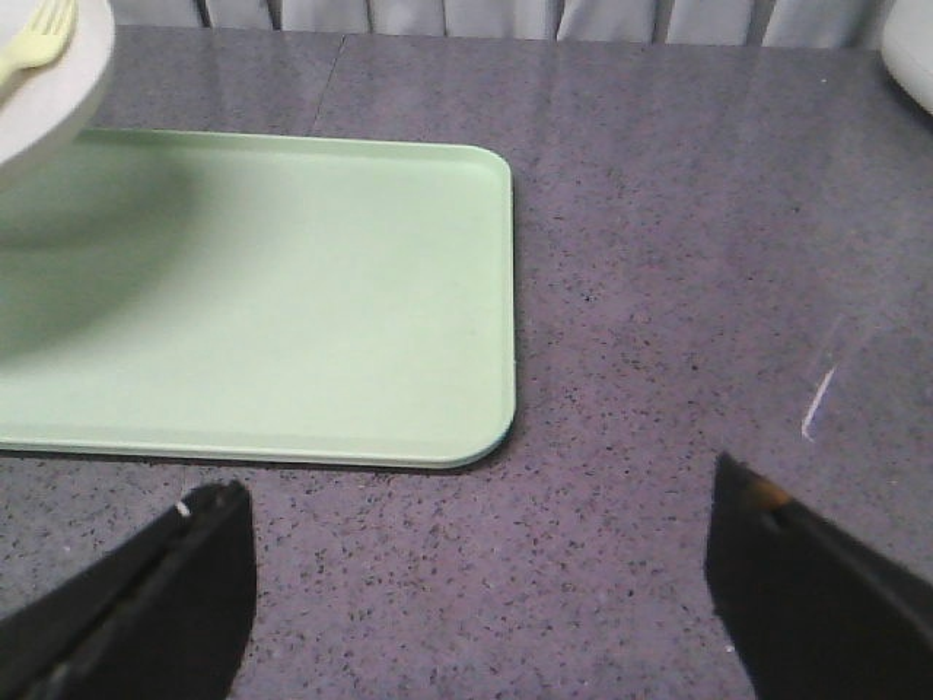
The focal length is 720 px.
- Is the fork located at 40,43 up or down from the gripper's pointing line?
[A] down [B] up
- [B] up
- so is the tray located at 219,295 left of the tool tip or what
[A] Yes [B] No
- [A] Yes
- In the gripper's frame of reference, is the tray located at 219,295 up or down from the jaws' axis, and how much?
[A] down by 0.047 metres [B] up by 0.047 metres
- [A] down by 0.047 metres
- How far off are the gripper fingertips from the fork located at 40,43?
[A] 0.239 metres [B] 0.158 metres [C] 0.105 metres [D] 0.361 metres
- [D] 0.361 metres
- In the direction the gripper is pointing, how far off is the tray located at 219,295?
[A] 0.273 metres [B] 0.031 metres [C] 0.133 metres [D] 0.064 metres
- [A] 0.273 metres
